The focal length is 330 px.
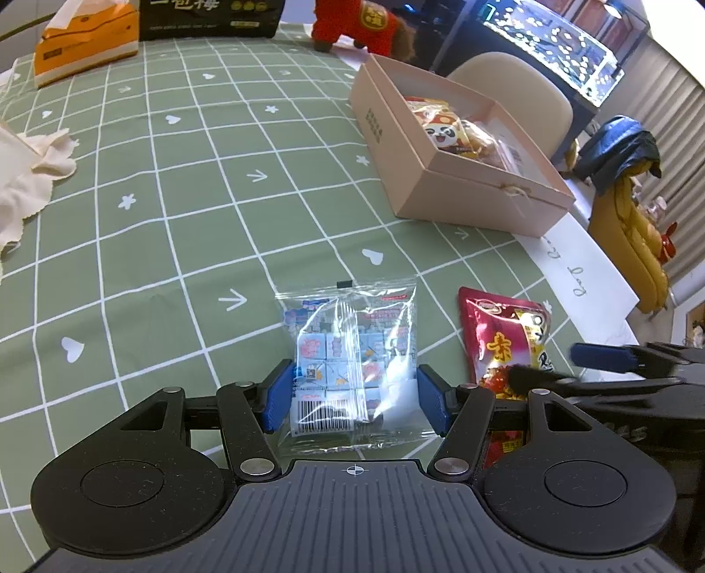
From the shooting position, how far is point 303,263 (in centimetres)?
20.4

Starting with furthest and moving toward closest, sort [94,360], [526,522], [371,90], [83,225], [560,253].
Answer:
[560,253], [371,90], [83,225], [94,360], [526,522]

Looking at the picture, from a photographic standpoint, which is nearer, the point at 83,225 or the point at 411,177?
the point at 83,225

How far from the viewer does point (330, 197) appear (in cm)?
24.4

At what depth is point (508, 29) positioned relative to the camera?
1422mm

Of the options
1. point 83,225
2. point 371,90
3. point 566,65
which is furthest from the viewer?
point 566,65

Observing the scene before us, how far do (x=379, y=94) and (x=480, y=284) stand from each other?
198 millimetres

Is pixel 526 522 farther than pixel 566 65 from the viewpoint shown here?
No

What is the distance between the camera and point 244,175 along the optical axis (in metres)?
0.228

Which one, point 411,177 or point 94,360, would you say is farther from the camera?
point 411,177

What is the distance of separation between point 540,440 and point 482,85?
100.2 cm

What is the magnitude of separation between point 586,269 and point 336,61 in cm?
45.4

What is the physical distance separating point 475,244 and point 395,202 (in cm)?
8.1

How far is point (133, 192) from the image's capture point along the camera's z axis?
0.612 ft

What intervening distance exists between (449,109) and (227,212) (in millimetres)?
236

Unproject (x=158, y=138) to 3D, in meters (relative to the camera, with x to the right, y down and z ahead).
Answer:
(-0.163, -0.129, 0.220)

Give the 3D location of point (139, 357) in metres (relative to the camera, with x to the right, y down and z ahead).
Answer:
(-0.108, 0.033, 0.139)

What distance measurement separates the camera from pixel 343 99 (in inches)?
13.54

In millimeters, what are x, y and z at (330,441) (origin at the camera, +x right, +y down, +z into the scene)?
(-10, 66, 135)

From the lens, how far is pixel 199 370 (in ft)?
0.487

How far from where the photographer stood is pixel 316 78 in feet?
1.172

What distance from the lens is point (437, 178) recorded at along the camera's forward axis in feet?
0.742

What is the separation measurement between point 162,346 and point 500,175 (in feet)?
0.858
